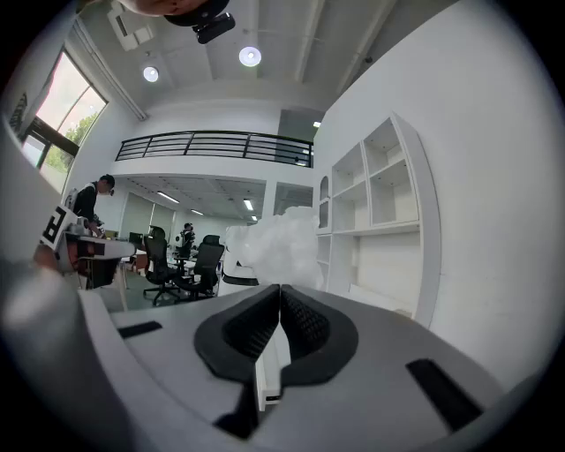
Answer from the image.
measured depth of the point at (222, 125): 309 centimeters
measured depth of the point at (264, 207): 252 centimeters
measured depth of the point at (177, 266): 178 centimeters
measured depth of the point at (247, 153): 281 centimeters
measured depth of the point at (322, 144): 226 centimeters
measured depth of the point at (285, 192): 342 centimeters
